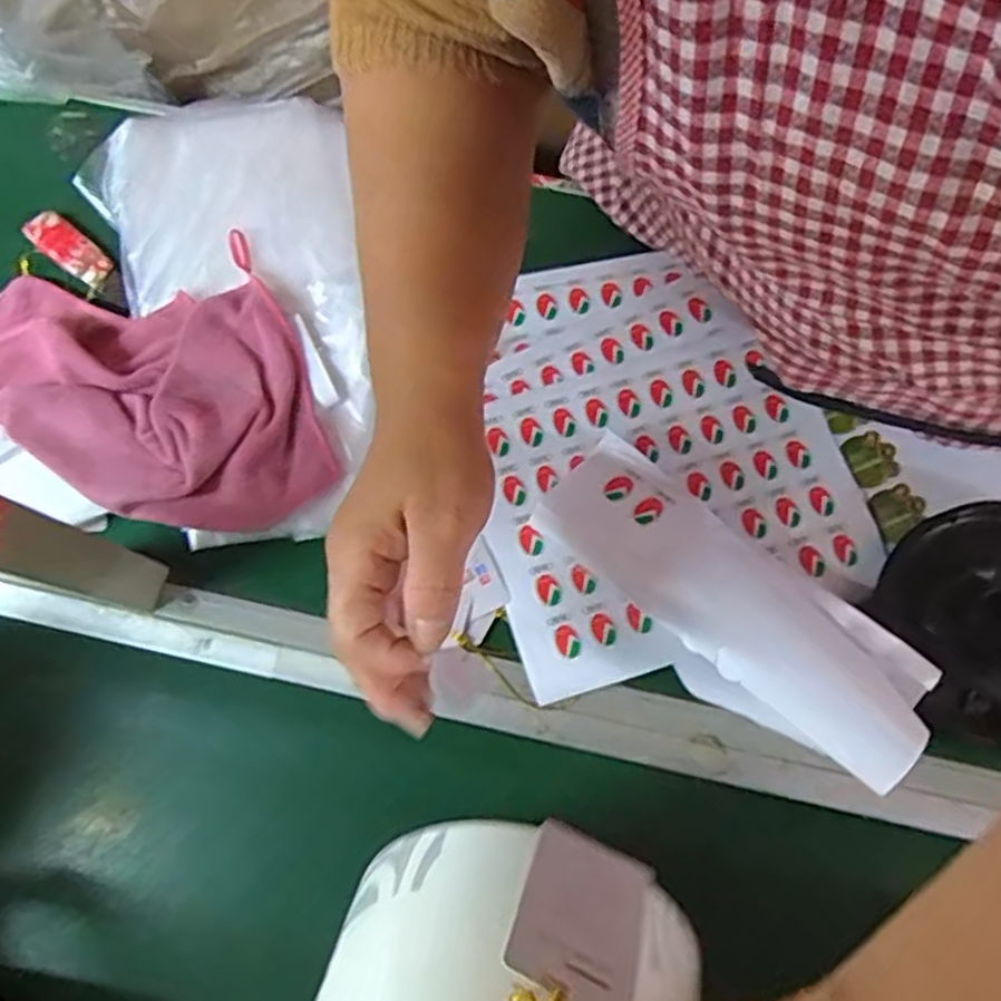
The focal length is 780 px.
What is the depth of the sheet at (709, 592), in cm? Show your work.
Edge pixels: (556, 485), (923, 748)
Actual size ≈ 25.3 cm
Apparent size = √((923 − 556)² + (748 − 485)²) = 452 px
Depth = focal length × actual size / apparent size = 780 × 25.3 / 452 = 43.7 cm
